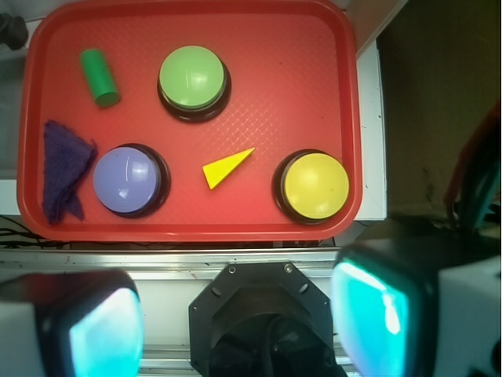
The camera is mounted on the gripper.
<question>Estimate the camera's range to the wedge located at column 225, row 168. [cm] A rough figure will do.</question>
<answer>26 centimetres</answer>
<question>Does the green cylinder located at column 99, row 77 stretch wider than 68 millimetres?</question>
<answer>no</answer>
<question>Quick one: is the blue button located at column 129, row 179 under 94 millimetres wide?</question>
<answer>yes</answer>
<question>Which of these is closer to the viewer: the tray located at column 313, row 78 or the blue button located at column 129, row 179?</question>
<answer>the blue button</answer>
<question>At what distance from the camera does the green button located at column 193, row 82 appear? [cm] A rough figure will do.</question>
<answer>26 centimetres</answer>
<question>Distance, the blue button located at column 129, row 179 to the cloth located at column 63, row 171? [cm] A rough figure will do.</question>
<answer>9 centimetres</answer>
